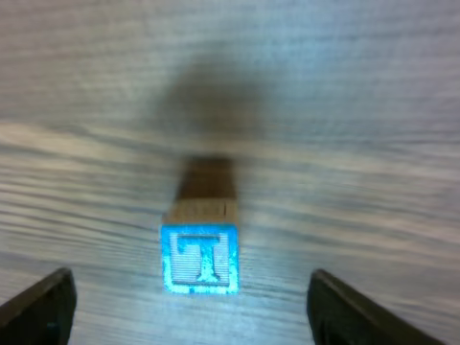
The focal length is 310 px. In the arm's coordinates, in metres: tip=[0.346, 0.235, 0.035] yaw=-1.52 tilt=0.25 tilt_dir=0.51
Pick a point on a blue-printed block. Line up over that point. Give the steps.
Blue-printed block: at (199, 244)
Spot straight below the gripper: (196, 253)
Offset right in the picture ≈ 0.002 m
Offset up in the picture ≈ 0.003 m
Picture right, in the arm's axes = (cos(yaw), sin(yaw)) = (cos(-1.52), sin(-1.52)) = (0.051, -0.999)
Picture up, in the arm's axes = (-sin(yaw), cos(yaw)) = (0.999, 0.051)
Move = offset right · picture right + offset up · picture up = 0.002 · (0.051, -0.999) + 0.003 · (0.999, 0.051) = (0.003, -0.002) m
Target = tip + move = (0.346, 0.235) + (0.003, -0.002) = (0.349, 0.233) m
Distance to move = √(0.003² + (-0.002)²) = 0.004 m
Lined up before moving (within 0.02 m)? 0.004 < 0.02, so yes
